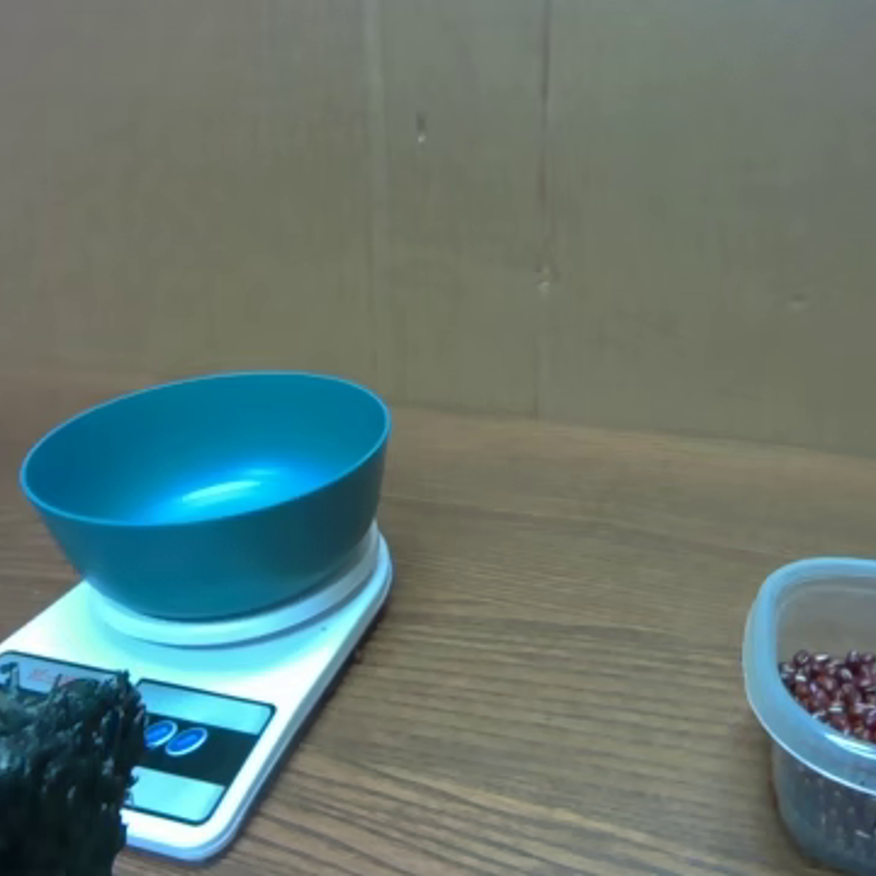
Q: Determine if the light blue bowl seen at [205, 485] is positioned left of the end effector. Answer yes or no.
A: yes
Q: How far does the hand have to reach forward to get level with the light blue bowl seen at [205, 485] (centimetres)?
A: ~32.2 cm
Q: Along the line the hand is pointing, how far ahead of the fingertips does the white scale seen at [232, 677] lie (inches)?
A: ~7.7 in
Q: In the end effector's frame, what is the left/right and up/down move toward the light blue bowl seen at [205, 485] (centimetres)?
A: left by 18.4 cm, down by 14.1 cm
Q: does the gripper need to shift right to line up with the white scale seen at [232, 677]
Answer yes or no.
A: no
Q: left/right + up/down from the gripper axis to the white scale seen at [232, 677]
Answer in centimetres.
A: left by 12.9 cm, down by 16.7 cm
